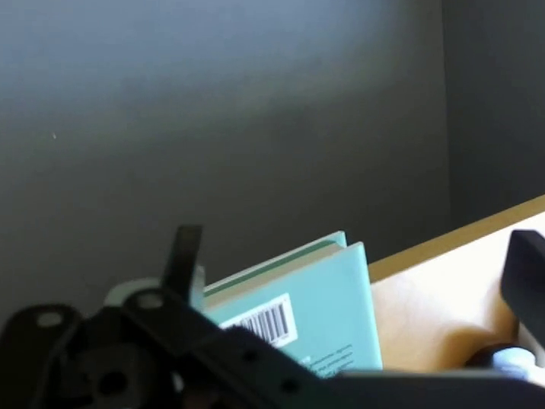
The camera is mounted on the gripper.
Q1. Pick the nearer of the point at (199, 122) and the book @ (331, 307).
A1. the book @ (331, 307)

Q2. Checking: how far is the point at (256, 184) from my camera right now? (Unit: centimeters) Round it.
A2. 57 cm

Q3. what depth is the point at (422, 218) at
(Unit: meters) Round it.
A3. 0.69 m

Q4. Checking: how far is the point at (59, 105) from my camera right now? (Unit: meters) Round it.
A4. 0.46 m

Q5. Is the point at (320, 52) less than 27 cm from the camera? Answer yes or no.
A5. no

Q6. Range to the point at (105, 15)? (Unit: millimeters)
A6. 460 mm

